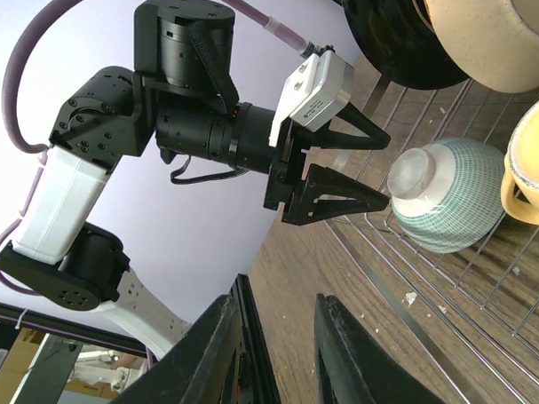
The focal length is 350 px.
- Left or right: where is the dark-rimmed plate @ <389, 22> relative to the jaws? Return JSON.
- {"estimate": "right"}
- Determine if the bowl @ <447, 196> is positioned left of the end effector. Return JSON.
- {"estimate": false}
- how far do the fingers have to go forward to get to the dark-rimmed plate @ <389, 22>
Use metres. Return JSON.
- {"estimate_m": 0.256}
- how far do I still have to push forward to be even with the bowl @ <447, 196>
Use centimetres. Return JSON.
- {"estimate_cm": 18.2}
